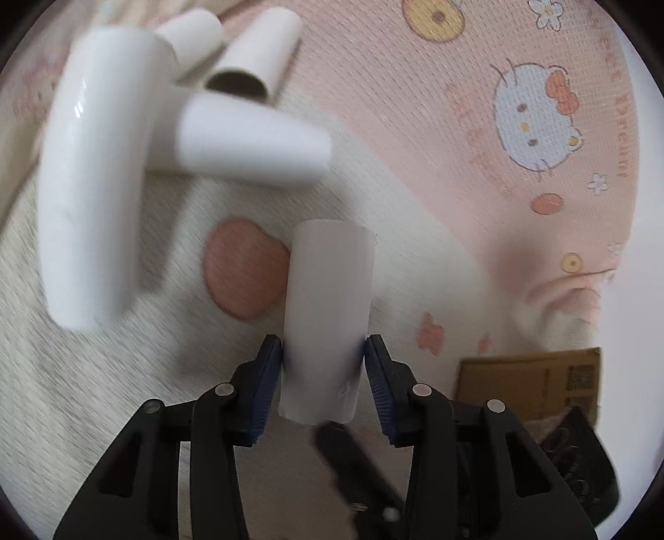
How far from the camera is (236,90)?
0.404ft

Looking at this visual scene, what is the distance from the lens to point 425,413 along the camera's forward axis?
0.065 metres

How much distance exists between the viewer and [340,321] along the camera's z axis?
11.3cm

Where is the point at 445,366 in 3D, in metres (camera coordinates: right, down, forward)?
(0.135, 0.103, 0.261)

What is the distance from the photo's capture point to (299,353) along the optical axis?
0.113 metres

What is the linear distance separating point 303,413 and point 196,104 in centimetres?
14.9

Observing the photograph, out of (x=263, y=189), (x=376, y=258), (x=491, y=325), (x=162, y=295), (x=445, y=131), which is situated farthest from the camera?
(x=491, y=325)

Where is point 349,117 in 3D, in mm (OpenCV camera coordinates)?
(19, -143, 198)

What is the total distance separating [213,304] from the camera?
0.120 m

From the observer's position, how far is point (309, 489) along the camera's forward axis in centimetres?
13.4

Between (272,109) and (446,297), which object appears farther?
(446,297)

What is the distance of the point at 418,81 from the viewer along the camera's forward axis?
7.52 inches

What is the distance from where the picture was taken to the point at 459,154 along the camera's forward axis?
0.264 meters

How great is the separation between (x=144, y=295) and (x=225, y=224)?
0.057 m

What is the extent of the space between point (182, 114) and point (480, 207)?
38.6cm

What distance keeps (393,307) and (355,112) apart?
180 millimetres

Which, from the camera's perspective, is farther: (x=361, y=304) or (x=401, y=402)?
(x=361, y=304)

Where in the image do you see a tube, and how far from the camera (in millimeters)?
[328,316], 113 millimeters
